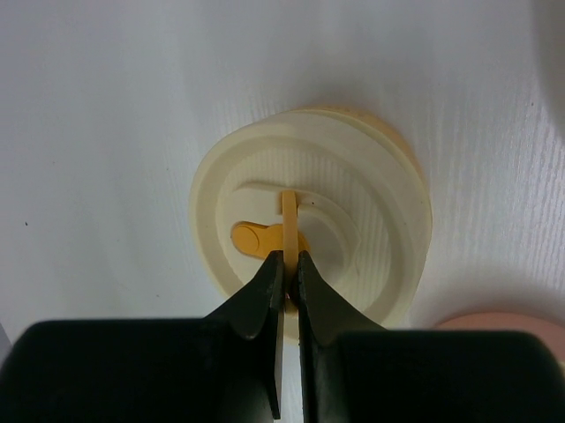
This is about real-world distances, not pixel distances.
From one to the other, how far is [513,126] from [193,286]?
0.25m

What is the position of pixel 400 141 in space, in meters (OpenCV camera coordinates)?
(0.059, -0.037, 0.179)

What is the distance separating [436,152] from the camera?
0.18 metres

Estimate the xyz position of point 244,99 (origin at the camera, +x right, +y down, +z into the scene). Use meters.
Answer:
(-0.025, -0.068, 0.208)

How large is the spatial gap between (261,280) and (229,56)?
0.496 feet

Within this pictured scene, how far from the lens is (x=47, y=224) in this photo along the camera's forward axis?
321 millimetres

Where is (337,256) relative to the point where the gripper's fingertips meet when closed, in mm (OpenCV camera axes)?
(21, 0, 1)

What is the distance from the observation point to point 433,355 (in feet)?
0.10

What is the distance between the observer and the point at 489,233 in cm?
19.1

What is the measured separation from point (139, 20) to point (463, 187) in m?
0.22

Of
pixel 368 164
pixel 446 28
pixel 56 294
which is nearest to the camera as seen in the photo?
pixel 368 164

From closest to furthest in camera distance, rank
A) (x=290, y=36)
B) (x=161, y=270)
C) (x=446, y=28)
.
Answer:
(x=446, y=28) → (x=290, y=36) → (x=161, y=270)

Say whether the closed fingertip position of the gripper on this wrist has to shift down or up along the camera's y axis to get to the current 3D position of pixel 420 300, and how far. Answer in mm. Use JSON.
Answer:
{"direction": "down", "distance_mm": 38}

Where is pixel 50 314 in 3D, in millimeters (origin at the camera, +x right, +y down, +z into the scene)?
(-265, 115, 382)

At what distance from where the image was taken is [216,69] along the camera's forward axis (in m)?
0.21

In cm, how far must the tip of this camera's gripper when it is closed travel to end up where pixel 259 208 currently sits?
2.6

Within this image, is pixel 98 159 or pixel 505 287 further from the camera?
pixel 98 159

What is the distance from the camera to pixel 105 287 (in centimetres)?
32.9

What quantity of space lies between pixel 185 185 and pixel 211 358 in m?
0.23

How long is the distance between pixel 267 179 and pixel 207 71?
0.329 ft

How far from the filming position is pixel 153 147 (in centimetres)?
24.6

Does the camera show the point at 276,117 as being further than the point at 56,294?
No

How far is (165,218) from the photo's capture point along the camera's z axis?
26.8 cm

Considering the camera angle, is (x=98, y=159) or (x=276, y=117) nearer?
(x=276, y=117)

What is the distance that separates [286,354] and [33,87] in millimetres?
293

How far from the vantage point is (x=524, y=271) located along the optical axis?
192 millimetres

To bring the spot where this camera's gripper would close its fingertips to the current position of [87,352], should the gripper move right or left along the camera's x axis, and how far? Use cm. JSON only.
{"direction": "left", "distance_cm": 2.0}
